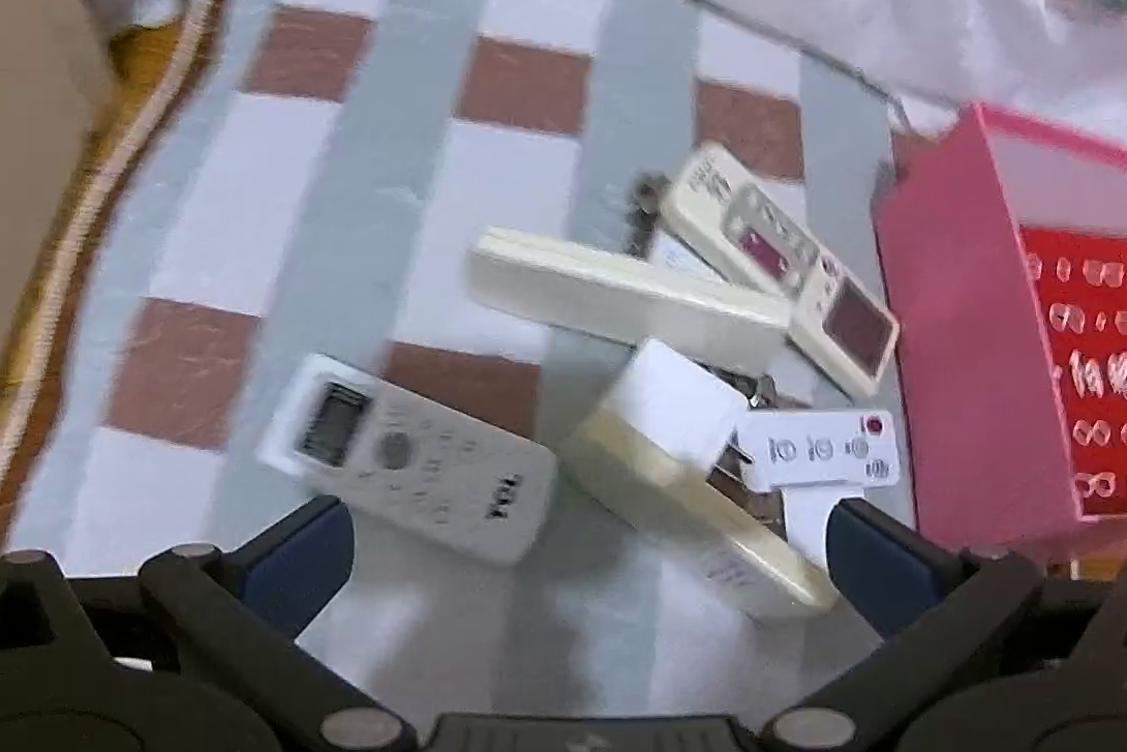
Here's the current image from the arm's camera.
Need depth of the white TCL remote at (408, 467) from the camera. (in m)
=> 0.31
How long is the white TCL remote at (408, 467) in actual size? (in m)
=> 0.12
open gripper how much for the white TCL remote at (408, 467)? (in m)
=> 0.05
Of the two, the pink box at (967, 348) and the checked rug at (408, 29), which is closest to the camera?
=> pink box
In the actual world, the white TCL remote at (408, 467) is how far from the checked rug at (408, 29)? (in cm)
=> 27
